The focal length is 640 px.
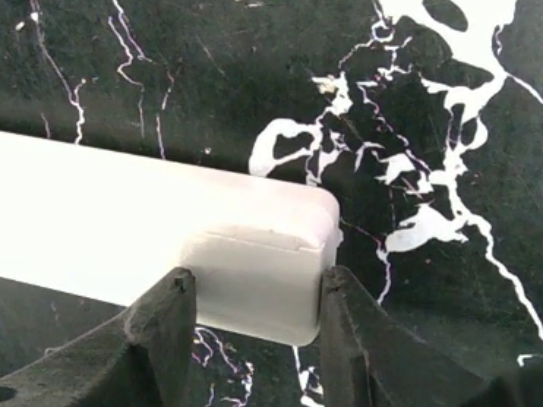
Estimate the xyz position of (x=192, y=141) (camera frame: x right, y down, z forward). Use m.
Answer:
(-0.019, -0.015, 0.157)

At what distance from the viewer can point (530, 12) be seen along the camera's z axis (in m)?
0.119

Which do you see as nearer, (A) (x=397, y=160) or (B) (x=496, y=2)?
(B) (x=496, y=2)

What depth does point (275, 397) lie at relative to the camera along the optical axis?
19.0 centimetres

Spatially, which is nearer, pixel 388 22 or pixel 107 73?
pixel 388 22

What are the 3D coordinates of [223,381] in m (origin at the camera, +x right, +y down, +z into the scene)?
(-0.015, 0.054, 0.194)

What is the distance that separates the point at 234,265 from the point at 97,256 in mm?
35

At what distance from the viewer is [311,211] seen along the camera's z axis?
5.61 inches

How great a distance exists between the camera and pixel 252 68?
0.143 m

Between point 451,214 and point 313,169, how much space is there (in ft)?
0.110

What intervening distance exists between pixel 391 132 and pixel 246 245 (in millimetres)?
40

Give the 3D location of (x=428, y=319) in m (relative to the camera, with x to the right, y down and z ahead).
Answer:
(0.040, 0.029, 0.160)

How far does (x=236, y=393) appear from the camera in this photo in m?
0.194

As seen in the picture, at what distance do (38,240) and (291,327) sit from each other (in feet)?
0.213

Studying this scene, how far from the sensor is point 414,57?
0.428 ft

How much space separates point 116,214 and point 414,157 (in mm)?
69

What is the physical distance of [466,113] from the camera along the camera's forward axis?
0.435 feet

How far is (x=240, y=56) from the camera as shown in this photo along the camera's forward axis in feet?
0.468

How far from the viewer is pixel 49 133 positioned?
0.171 metres

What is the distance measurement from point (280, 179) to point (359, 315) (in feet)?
0.178
